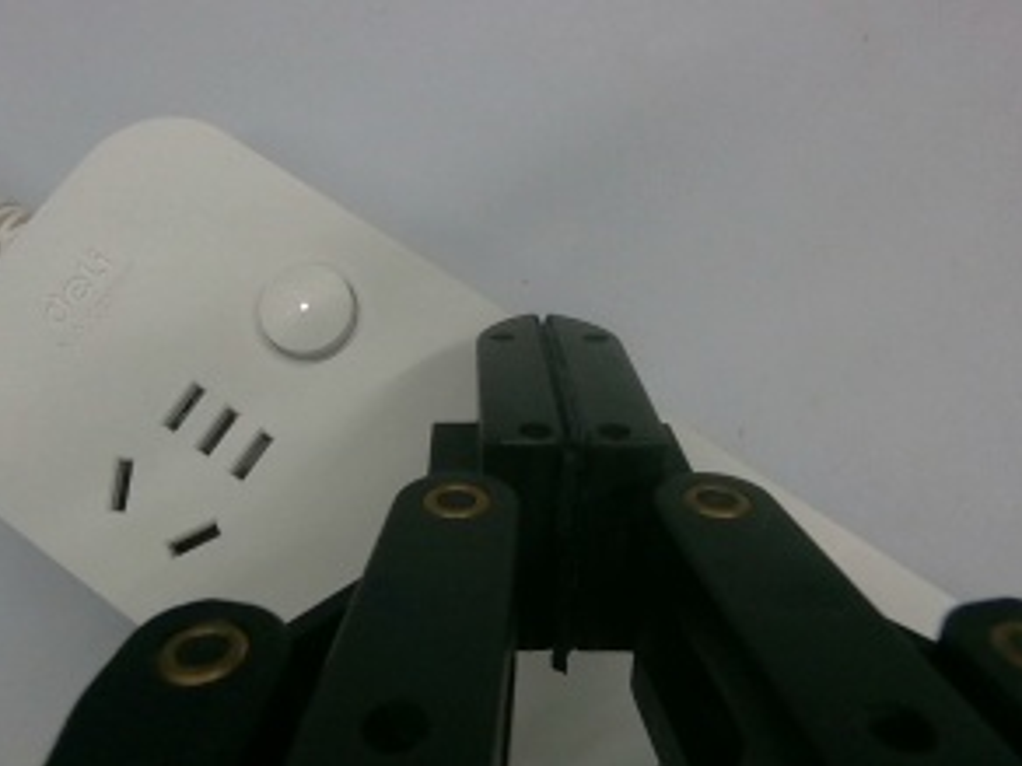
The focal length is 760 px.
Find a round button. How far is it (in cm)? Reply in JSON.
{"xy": [306, 302], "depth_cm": 11.4}
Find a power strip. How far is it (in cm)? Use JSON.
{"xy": [197, 365], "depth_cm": 11.4}
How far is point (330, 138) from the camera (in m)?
0.156
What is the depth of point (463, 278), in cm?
14.9
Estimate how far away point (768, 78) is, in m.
0.155
